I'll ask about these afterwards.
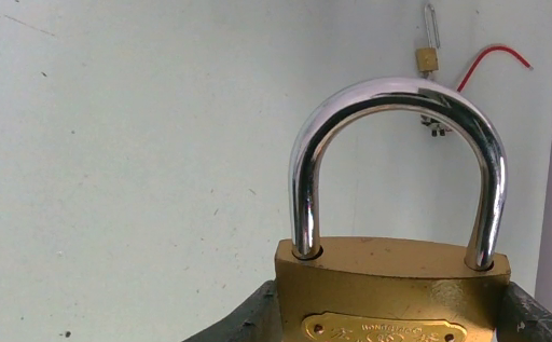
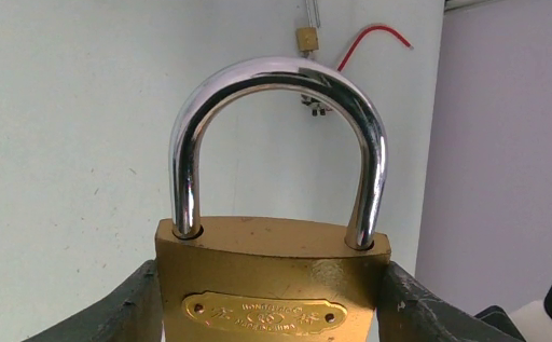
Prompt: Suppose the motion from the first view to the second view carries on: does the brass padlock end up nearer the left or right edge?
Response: left

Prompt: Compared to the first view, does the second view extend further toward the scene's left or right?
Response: right

